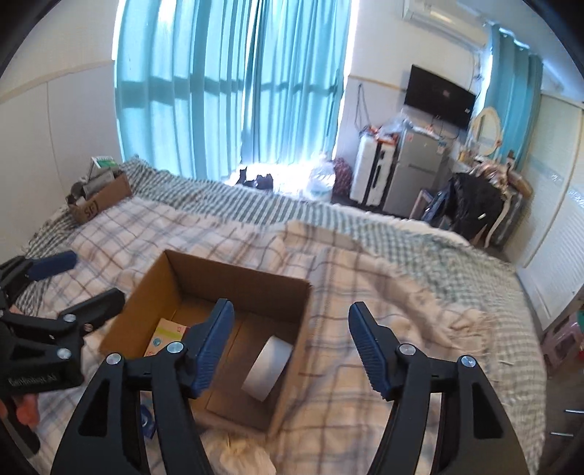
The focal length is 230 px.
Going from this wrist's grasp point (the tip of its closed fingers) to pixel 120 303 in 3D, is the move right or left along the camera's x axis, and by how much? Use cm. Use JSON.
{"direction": "left", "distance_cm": 11.2}

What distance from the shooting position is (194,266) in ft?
0.980

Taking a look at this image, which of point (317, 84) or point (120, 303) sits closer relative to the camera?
point (120, 303)

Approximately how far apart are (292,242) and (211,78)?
5.069ft

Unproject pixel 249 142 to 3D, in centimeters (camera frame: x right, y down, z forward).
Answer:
(-45.3, -109.3, 220.7)

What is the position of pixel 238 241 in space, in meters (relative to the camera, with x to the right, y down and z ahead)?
(-0.107, -0.007, 0.450)

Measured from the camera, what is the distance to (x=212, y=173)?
1.741m

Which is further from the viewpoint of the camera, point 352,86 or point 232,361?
point 352,86

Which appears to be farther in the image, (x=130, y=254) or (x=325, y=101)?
(x=325, y=101)

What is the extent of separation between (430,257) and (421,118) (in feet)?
6.283

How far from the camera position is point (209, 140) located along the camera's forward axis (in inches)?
60.58

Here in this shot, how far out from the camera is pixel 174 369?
2.39 inches

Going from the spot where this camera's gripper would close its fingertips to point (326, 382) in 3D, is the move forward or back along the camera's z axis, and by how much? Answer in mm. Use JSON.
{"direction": "forward", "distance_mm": 122}

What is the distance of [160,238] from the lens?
1.433 ft

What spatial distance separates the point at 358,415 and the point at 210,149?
1834mm

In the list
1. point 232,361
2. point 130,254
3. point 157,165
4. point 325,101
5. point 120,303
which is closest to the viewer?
point 120,303

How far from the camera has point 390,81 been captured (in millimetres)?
1522

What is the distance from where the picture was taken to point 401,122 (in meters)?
1.619

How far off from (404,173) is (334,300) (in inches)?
69.15

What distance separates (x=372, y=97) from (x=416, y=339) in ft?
7.002

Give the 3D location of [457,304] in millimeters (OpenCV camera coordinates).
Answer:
(320, 115, 338)

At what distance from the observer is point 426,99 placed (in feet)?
4.847

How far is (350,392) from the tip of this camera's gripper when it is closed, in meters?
0.208

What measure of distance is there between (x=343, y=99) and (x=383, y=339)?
88.80 inches

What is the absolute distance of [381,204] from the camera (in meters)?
1.932

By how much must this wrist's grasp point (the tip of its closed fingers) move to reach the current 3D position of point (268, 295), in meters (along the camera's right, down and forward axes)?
(-0.033, 0.033, 0.172)

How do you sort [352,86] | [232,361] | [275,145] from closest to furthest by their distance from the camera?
[232,361]
[352,86]
[275,145]
